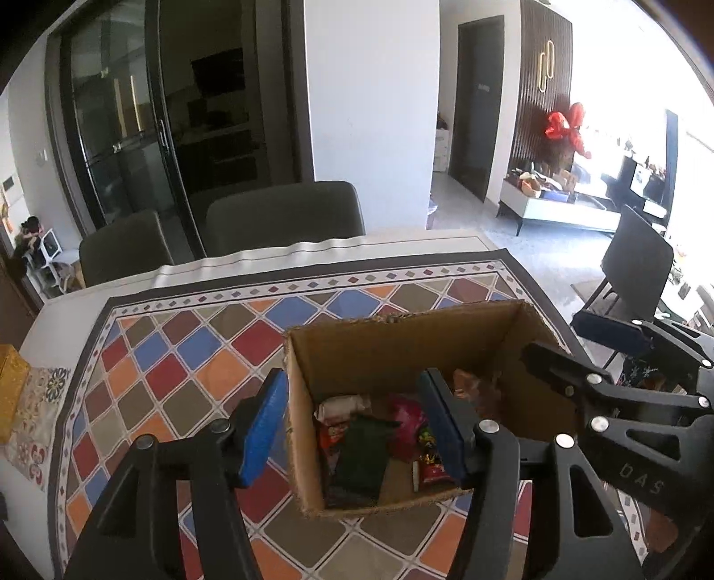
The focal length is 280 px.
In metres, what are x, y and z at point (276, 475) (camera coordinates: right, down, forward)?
(-0.086, 0.194, 0.256)

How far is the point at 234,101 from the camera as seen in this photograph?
2.264m

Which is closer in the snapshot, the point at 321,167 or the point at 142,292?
the point at 142,292

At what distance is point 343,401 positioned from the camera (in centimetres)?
28.8

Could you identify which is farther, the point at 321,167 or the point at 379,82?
the point at 321,167

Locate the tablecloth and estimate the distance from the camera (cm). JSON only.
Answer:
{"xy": [188, 357], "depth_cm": 37.1}

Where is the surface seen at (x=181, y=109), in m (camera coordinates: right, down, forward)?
(-2.030, -2.289, 2.135)

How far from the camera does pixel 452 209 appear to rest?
235.4 cm

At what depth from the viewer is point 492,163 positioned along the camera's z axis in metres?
2.167

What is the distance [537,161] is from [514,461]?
2.783 m

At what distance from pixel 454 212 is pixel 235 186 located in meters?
2.387

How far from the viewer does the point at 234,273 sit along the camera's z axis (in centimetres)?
52.1

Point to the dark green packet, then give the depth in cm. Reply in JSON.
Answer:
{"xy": [362, 460], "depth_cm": 23.8}

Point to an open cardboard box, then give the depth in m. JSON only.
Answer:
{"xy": [402, 339], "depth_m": 0.244}

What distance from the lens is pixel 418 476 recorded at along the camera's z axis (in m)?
0.242

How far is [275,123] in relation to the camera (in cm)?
111.0

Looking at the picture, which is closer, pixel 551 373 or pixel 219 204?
pixel 551 373

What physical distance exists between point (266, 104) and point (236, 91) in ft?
6.606

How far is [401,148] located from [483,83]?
7.069 feet

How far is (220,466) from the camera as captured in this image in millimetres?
61
